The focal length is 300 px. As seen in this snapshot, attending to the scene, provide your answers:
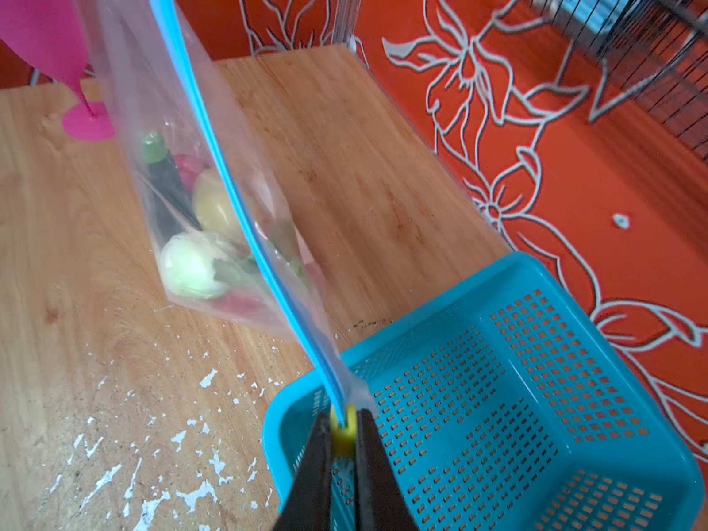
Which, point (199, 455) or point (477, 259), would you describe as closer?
point (199, 455)

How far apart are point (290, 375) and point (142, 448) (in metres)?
0.151

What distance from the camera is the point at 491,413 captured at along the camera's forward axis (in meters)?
0.382

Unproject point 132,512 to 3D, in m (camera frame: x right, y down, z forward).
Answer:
(-0.197, 0.206, 0.264)

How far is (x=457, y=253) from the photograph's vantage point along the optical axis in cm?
48.1

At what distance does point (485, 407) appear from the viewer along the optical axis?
38.3 cm

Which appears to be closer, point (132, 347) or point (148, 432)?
point (148, 432)

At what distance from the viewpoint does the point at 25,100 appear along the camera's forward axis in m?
0.403

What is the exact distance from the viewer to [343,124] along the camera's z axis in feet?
1.779

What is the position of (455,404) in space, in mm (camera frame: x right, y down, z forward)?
(124, 159, 375)

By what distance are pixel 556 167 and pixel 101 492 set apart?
25.03 inches

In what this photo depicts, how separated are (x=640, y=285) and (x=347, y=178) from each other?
1.411ft

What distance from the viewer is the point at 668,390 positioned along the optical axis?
0.427m

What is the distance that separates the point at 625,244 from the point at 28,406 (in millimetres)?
696

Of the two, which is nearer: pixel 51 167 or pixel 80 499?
pixel 80 499

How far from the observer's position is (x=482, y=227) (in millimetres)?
518

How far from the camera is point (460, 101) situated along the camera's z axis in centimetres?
51.8

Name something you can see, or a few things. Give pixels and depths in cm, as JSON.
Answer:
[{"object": "yellow slider", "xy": [344, 436], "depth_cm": 8.9}]
